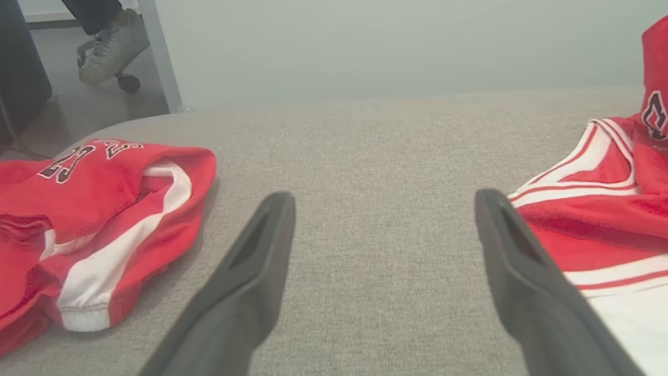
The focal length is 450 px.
Who's closer to the camera, the point at (439, 215) or the point at (434, 92)?

point at (439, 215)

Who's closer to the camera, the point at (6, 93) or the point at (476, 61)?

point at (476, 61)

Camera distance of the point at (31, 321)? Report lengths in millimetres. Leave out the unit.

261

is the point at (126, 267) closer than 670 millimetres to the camera

yep

Estimate the camera's range to the point at (586, 236). Report lengths in millimetres. Leave out the unit.

254

